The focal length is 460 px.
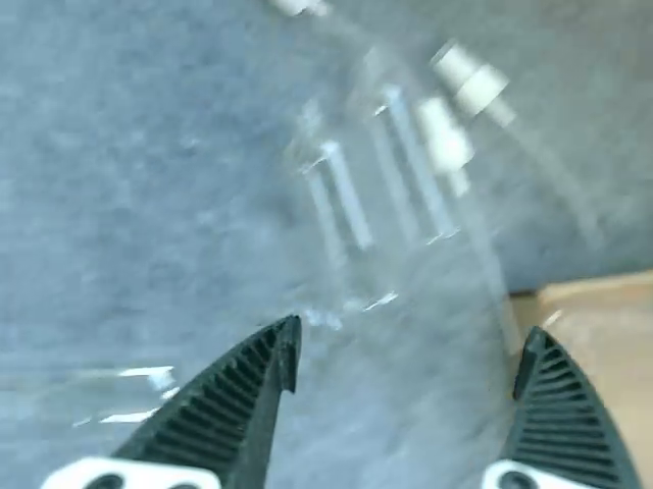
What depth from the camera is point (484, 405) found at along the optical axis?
9.80 inches

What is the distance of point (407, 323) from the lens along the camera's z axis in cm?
25.2

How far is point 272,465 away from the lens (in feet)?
0.762

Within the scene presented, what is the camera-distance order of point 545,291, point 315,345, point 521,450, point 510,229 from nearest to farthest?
point 521,450
point 545,291
point 315,345
point 510,229

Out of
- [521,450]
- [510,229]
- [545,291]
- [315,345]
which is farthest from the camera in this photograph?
[510,229]

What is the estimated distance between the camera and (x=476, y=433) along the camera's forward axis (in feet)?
0.807

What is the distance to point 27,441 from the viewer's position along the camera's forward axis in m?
0.221

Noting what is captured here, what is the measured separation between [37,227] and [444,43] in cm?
25.3

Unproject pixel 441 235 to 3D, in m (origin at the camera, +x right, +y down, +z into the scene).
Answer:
(0.059, -0.005, 0.263)

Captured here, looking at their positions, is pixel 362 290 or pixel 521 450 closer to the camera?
pixel 521 450

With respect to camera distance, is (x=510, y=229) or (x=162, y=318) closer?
(x=162, y=318)

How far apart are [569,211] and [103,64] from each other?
0.280 m

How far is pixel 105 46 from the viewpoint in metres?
0.258

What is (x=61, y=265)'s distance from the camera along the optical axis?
0.235 meters

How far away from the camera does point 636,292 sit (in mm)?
268

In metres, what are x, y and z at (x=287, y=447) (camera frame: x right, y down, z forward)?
(-0.026, 0.103, 0.234)

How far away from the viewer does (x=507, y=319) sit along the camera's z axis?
0.255 meters

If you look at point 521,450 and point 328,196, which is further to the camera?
point 328,196

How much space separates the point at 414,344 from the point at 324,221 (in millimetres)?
84

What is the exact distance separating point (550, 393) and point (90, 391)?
215 millimetres

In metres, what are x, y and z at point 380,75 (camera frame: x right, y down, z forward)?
(0.025, -0.102, 0.276)

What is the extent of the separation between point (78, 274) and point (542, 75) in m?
0.293

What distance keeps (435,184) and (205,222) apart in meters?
0.131
